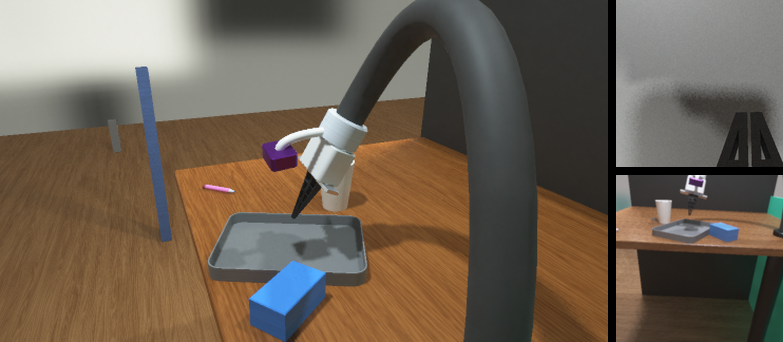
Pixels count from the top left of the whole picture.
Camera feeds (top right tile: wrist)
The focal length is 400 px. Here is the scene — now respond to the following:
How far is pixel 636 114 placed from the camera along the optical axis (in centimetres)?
17.7

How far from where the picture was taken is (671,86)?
17.6 centimetres

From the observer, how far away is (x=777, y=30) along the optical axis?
0.574ft

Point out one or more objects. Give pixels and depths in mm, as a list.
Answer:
- tray [738,34]: 174 mm

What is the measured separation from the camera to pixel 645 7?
170 millimetres

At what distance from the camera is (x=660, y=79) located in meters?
0.175
